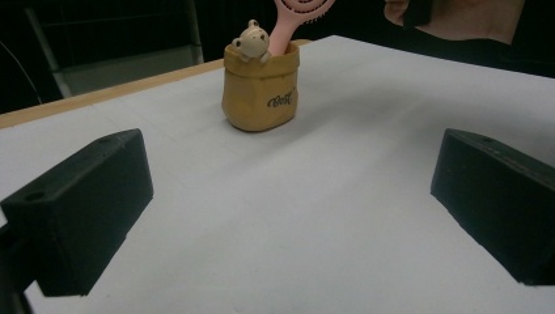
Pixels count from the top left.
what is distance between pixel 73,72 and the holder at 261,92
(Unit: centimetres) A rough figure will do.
158
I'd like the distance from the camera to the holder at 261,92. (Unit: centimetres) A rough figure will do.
28
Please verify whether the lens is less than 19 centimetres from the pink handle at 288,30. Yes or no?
No
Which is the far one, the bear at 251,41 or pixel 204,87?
pixel 204,87
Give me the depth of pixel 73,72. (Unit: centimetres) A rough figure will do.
143
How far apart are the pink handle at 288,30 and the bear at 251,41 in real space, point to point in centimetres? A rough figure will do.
7
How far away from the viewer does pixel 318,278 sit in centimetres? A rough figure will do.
17
